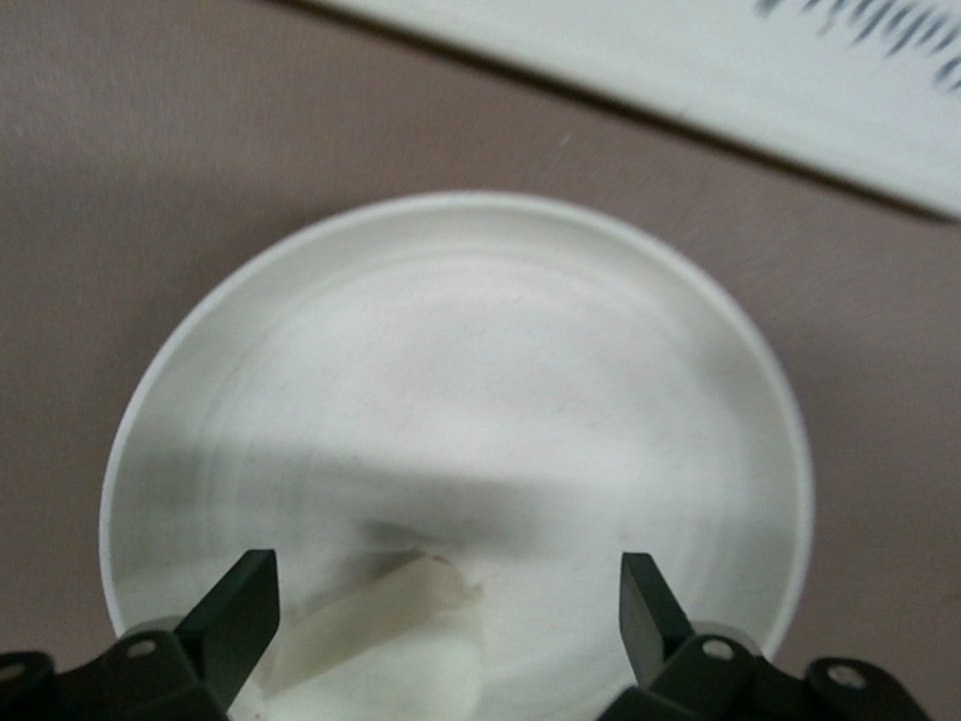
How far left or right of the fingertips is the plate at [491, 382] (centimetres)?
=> 1.2 centimetres right
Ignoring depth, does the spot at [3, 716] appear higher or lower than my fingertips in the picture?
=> lower
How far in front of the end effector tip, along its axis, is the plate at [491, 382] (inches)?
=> about 0.7 inches
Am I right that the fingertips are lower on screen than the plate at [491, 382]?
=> yes
